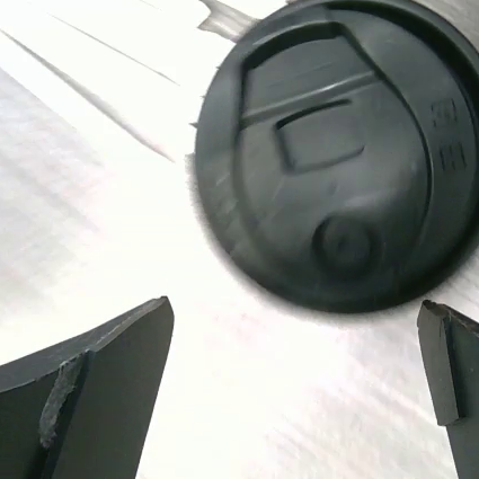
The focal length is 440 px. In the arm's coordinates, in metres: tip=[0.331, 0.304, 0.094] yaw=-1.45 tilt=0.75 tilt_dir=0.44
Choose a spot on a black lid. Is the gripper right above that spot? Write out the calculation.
Black lid: at (351, 158)
Going straight down, the gripper lands at: (341, 269)
Offset right in the picture ≈ 0.022 m
Offset up in the picture ≈ 0.050 m
Picture right, in the arm's axes = (cos(yaw), sin(yaw)) = (cos(-1.45), sin(-1.45)) = (0.121, -0.993)
Picture up, in the arm's axes = (-sin(yaw), cos(yaw)) = (0.993, 0.121)
Move = offset right * picture right + offset up * picture up = 0.022 * (0.121, -0.993) + 0.050 * (0.993, 0.121) = (0.052, -0.016) m
New position = tip + move = (0.331, 0.304) + (0.052, -0.016) = (0.383, 0.288) m
Distance to move = sqrt(0.052^2 + (-0.016)^2) = 0.054 m
Lined up (within 0.02 m)? 0.054 >= 0.02, so no
